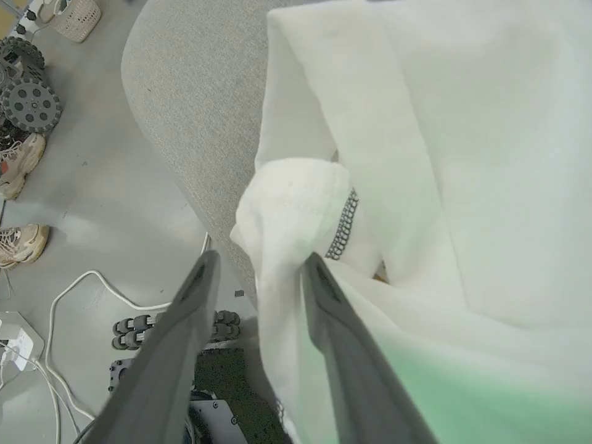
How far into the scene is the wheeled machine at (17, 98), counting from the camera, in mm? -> 932 mm
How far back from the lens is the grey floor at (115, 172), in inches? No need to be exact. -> 33 in
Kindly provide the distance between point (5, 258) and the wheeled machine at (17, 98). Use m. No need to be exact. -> 0.56 m
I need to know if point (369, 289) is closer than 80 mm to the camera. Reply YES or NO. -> NO
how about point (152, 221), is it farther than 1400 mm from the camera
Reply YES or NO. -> NO
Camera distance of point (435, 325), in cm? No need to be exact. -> 12 cm
